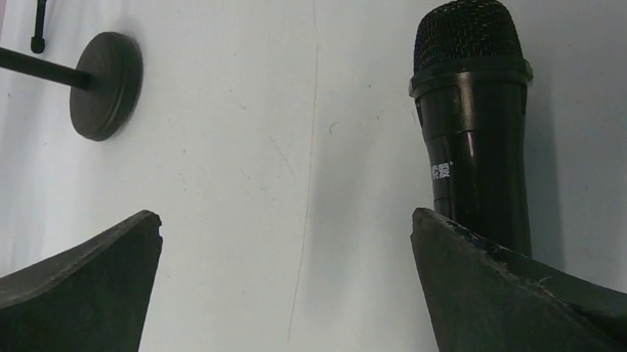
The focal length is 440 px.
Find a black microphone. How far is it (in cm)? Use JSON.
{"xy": [473, 154], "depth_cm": 17.4}
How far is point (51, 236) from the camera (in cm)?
50.9
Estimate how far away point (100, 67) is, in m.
0.430
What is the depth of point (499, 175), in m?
0.172
